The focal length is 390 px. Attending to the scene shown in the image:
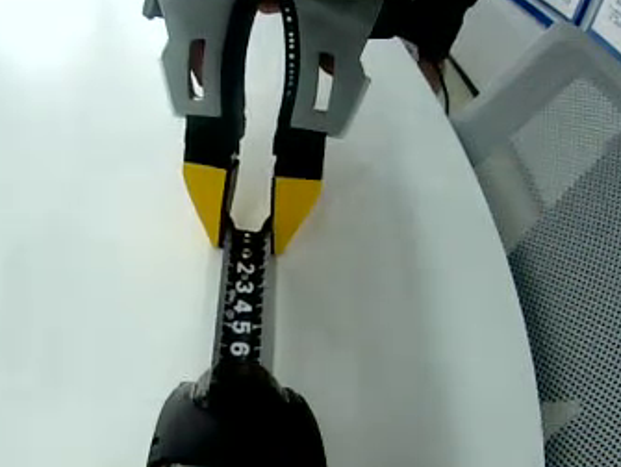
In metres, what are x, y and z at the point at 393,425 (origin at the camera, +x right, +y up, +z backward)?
(0.042, -0.086, -0.164)

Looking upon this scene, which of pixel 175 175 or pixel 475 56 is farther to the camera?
pixel 475 56

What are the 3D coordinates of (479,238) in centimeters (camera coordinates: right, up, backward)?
(11.7, 0.0, -25.5)

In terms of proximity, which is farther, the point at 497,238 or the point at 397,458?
the point at 497,238

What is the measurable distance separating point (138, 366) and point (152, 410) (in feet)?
0.07

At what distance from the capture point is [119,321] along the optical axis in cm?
16.4

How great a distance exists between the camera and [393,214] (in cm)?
24.7

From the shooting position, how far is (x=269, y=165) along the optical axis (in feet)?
0.81

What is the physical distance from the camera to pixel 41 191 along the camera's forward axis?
199 mm

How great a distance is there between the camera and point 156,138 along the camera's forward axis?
245 millimetres

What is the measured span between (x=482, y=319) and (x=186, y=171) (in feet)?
0.60

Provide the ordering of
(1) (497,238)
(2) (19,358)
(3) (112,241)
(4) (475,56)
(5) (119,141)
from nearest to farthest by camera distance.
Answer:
(2) (19,358), (3) (112,241), (5) (119,141), (1) (497,238), (4) (475,56)

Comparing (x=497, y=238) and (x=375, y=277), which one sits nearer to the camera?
(x=375, y=277)

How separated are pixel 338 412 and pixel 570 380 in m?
0.21

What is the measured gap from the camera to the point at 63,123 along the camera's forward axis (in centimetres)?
24.1

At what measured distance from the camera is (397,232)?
238 mm

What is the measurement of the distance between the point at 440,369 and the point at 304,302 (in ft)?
0.26

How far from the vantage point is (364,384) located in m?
0.17

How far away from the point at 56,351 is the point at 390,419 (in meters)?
0.16

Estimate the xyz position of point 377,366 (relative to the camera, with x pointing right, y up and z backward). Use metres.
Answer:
(0.034, -0.063, -0.181)

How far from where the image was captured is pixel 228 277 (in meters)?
0.18

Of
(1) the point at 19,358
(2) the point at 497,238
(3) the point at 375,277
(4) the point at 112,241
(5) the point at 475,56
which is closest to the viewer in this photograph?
(1) the point at 19,358
